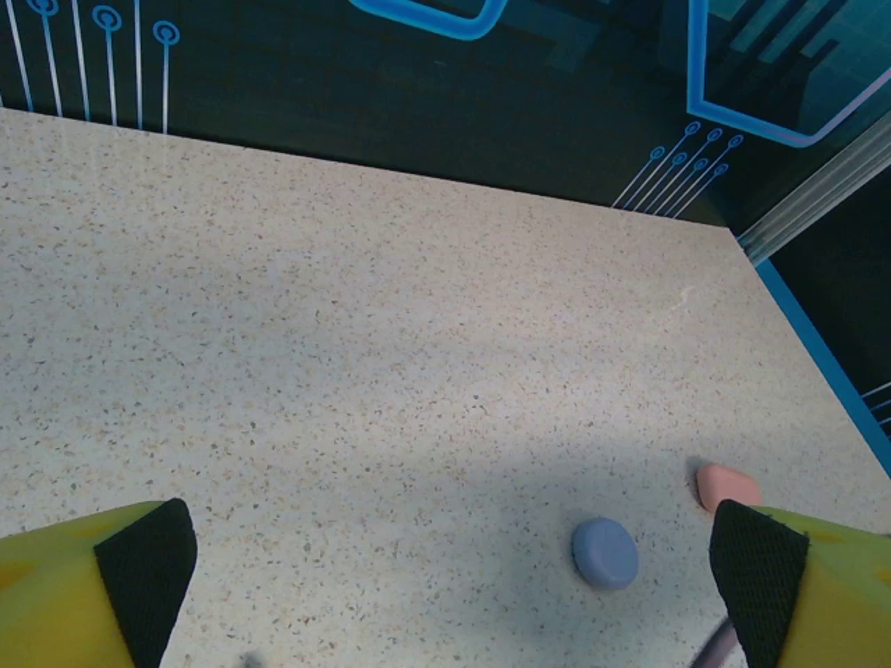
[request] The blue-purple round case @ 604,553 or the coral case @ 726,484 — which is the hand nearer to? Reply in plain English.
[reply] Should be the blue-purple round case.
